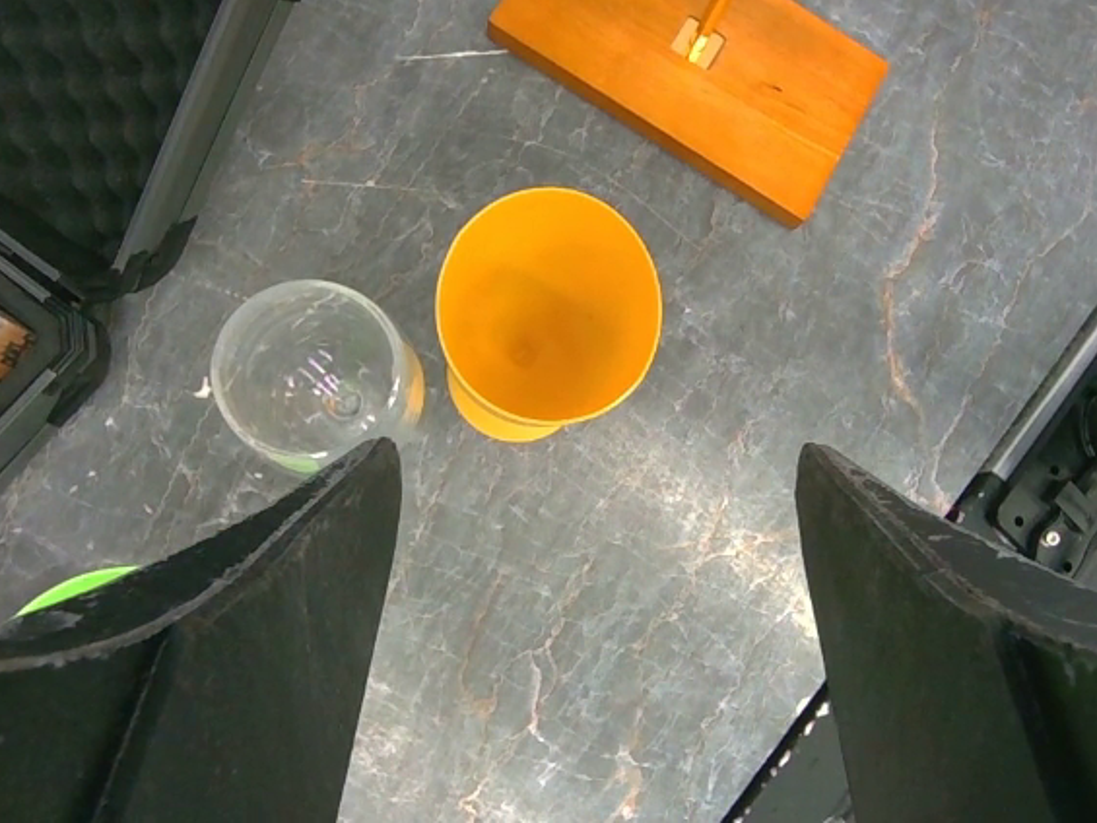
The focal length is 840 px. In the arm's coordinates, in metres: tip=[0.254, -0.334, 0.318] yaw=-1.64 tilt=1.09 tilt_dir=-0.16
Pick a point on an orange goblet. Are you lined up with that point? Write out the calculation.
Orange goblet: pixel (546, 309)
Where the gripper would land if lowered straight down: (511, 509)
Error right in the picture ~ 0.005 m
Error up in the picture ~ 0.074 m
Picture right, in the arm's axes = (cos(yaw), sin(yaw)) = (cos(-1.64), sin(-1.64)) = (-0.069, -0.998)
Picture up, in the arm's axes = (-sin(yaw), cos(yaw)) = (0.998, -0.069)
Move = error right * picture right + error up * picture up = 0.005 * (-0.069, -0.998) + 0.074 * (0.998, -0.069) = (0.074, -0.010) m
Target = tip + move = (0.254, -0.334) + (0.074, -0.010) = (0.328, -0.344) m
Distance to move = sqrt(0.074**2 + (-0.010)**2) = 0.075 m
Lined up (within 0.02 m)? 0.075 >= 0.02, so no
